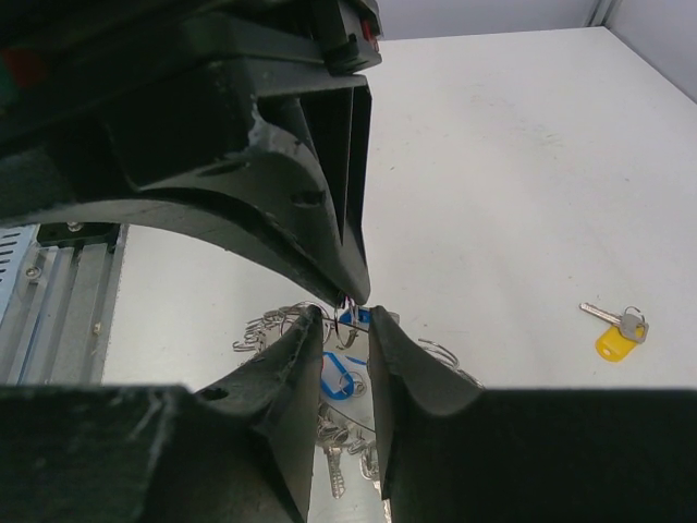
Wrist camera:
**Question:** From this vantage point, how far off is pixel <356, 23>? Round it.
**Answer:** Around 0.10 m.

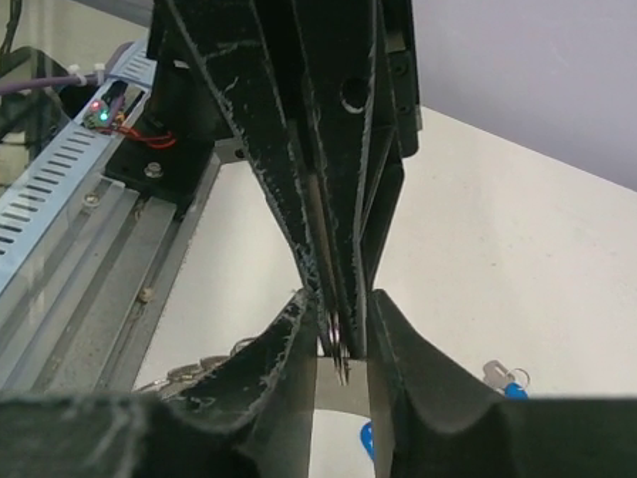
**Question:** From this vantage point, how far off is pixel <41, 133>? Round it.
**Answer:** Around 0.46 m.

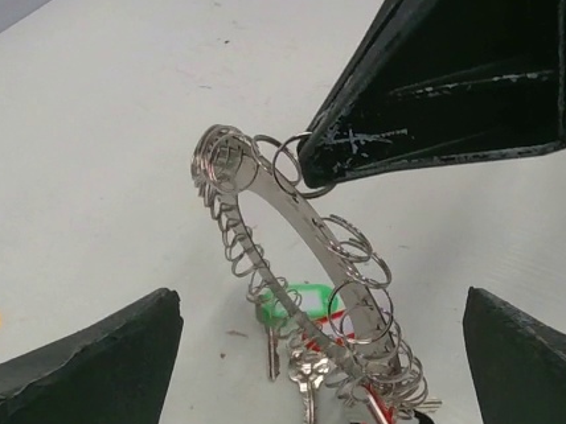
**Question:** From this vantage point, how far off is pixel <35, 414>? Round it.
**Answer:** Around 0.08 m.

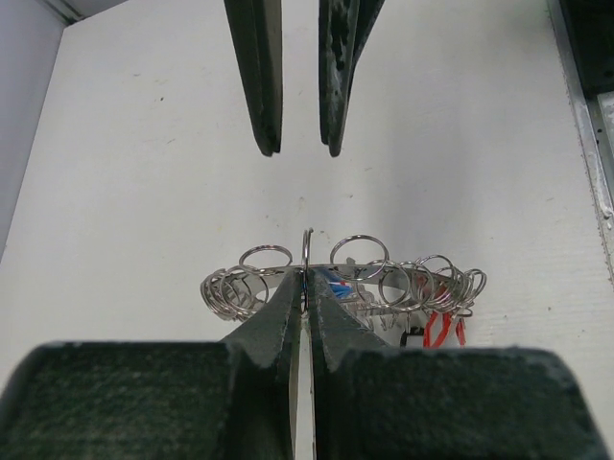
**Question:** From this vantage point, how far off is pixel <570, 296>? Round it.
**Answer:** Around 0.26 m.

